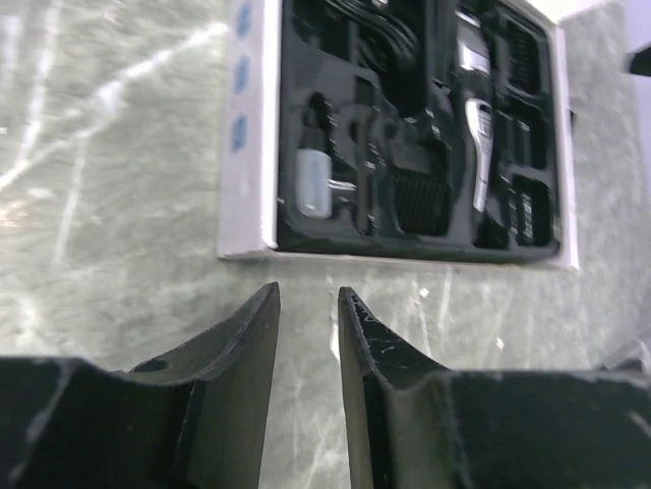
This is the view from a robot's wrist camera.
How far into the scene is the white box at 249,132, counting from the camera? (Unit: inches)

7.1 inches

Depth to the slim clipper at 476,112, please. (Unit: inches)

10.7 inches

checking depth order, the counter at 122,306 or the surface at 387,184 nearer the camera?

the counter at 122,306

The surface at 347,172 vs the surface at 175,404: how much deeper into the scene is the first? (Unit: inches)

6.1 inches

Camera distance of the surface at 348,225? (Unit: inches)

7.8 inches

